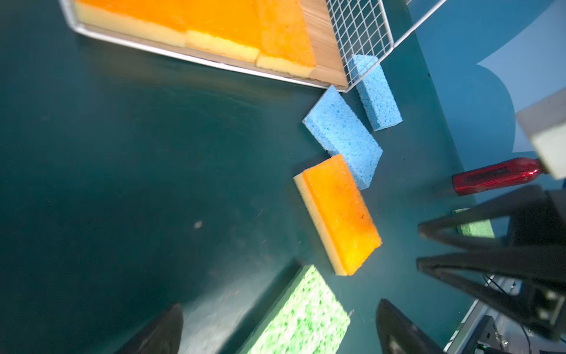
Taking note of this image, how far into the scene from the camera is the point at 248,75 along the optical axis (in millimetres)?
218

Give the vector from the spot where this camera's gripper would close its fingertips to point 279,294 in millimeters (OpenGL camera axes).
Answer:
(1, -36, -90)

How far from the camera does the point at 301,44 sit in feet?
0.723

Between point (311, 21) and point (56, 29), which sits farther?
point (311, 21)

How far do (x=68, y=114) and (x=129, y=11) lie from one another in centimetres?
7.9

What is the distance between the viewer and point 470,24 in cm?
44.9

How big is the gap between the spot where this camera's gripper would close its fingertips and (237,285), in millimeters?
84

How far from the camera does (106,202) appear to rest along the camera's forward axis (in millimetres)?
136

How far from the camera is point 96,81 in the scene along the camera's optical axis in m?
0.148

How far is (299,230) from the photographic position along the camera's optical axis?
0.692 feet

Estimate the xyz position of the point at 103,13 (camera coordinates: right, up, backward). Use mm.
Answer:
(-118, 114, -134)

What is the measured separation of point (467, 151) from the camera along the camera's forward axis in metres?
0.491

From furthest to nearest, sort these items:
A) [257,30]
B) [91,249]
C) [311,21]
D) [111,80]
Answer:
[311,21] > [257,30] > [111,80] > [91,249]

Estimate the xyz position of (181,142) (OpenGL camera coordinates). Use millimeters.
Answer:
(-83, 41, -169)

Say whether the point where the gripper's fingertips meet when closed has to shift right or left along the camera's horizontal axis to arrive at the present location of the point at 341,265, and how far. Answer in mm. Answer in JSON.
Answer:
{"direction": "right", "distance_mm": 67}

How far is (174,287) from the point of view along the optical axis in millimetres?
145

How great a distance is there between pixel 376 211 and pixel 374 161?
0.212 feet

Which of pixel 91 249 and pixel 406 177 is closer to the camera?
pixel 91 249

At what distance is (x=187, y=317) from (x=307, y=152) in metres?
0.190

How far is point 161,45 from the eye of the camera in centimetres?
16.4

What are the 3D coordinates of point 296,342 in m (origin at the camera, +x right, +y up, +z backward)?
(0.014, -0.113, -0.162)

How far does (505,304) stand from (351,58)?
31.7 centimetres

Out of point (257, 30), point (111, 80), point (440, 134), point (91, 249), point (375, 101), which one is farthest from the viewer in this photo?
point (440, 134)

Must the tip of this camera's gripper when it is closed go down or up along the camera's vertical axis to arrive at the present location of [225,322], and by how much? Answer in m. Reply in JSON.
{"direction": "down", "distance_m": 0.044}

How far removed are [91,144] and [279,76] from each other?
187 millimetres

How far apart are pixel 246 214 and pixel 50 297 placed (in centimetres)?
12.9

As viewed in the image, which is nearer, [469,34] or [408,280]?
[408,280]
